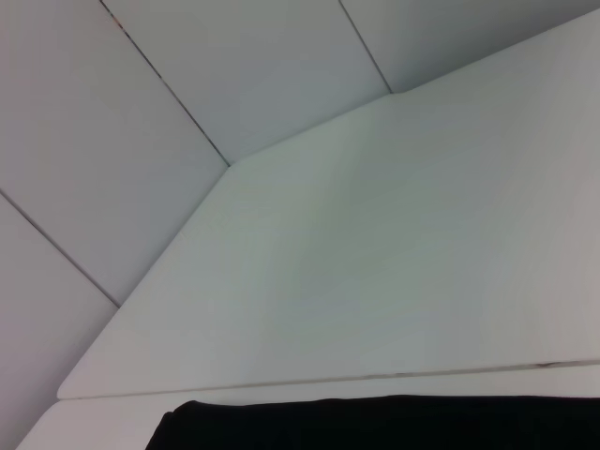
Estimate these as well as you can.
What's the distance from my viewpoint to the spot at <120, 143>? Roughly is fine. Reply in plain English.
It's 98 cm away.

From the viewpoint of this shot, is the spot at <52, 430> under 40 cm away? Reply YES or NO.
NO.

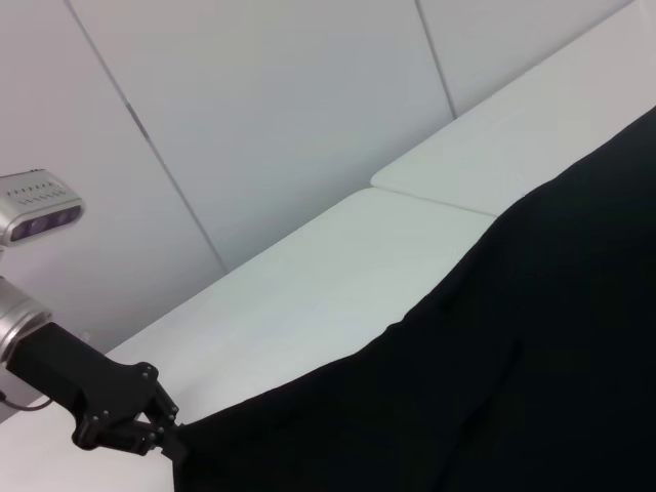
What's the distance from my viewpoint to the spot at <207, 391>? Roughly is fine. Reply in plain English.
It's 56 cm away.

From the viewpoint of this shot, is the spot at <631, 325> under 60 cm away? Reply YES or NO.
YES.

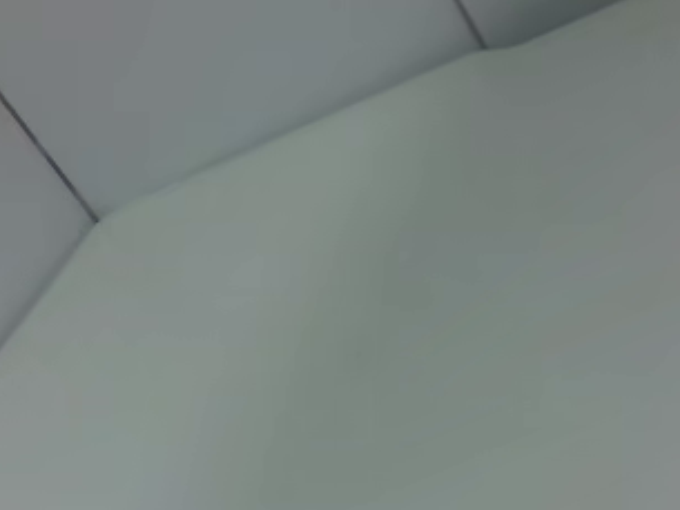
What's the distance from my viewpoint to the spot at <620, 390>? Roughly is fine. Reply in plain English.
It's 55 cm away.

From the viewpoint of this shot, is the spot at <460, 101> under 50 cm away? Reply YES or NO.
NO.

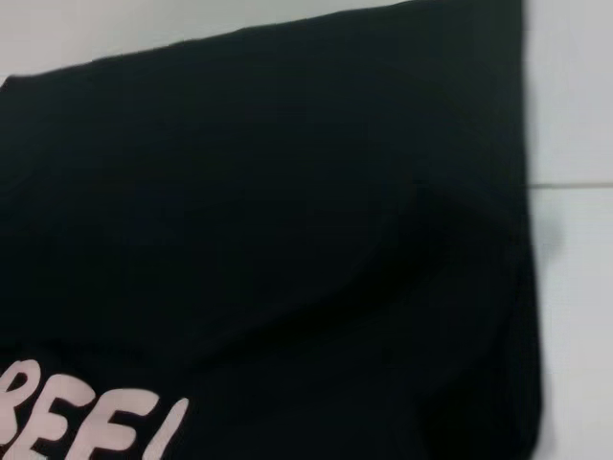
What's the distance from my viewpoint to the spot at <556, 229>? Roughly is fine. Reply in plain English.
It's 30 cm away.

From the viewpoint of this shot, is the spot at <209, 331> under 49 cm away? Reply YES or NO.
YES.

